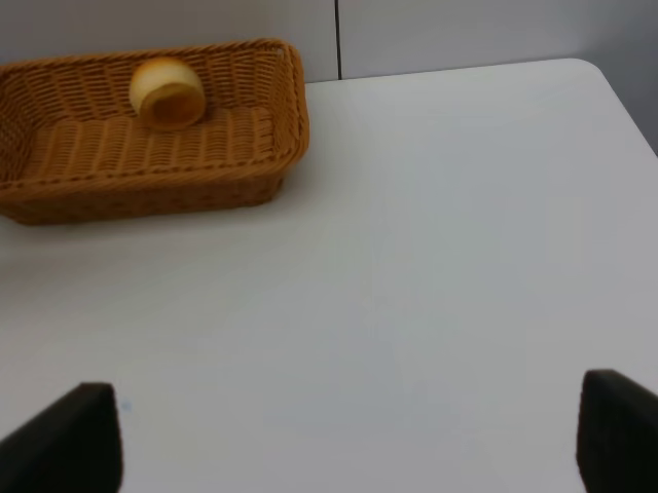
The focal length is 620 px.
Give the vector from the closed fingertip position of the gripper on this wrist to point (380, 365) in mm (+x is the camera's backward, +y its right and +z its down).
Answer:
(-338, 35, 54)

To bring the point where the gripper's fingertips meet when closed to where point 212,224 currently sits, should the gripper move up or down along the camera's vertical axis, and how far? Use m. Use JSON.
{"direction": "up", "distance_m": 0.055}

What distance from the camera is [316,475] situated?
0.41 metres

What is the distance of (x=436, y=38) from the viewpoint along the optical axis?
689 mm

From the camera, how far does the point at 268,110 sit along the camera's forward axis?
0.68 meters

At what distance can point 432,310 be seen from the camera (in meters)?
0.49

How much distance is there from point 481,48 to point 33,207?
0.49 metres

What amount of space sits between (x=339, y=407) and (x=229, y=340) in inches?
4.11

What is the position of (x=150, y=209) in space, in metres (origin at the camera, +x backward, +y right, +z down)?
(-0.569, -0.161, -0.038)

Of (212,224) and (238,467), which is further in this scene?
(212,224)

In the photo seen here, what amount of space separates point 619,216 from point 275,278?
0.30m

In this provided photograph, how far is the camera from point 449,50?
0.70 meters

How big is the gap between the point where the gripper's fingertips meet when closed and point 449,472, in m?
0.31

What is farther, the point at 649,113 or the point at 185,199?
the point at 649,113

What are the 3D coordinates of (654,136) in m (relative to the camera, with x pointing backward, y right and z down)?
(-0.792, 0.415, -0.145)

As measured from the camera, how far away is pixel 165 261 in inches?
21.49

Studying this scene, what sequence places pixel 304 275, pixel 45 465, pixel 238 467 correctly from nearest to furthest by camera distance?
pixel 45 465 → pixel 238 467 → pixel 304 275

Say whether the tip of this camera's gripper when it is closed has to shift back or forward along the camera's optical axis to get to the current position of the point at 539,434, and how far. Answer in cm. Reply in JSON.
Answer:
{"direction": "forward", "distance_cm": 29.4}

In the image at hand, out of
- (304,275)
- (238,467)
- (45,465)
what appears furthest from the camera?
(304,275)

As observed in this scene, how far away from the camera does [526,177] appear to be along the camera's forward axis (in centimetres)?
58.6

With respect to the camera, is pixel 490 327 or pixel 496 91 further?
pixel 496 91

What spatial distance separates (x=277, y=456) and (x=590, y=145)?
42.5 centimetres

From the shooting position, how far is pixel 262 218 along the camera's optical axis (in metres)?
0.57

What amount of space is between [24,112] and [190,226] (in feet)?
0.84

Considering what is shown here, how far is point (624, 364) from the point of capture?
0.45 m

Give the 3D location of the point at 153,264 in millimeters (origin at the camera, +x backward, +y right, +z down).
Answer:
(-545, -152, 12)

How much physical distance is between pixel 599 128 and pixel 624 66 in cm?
14.7
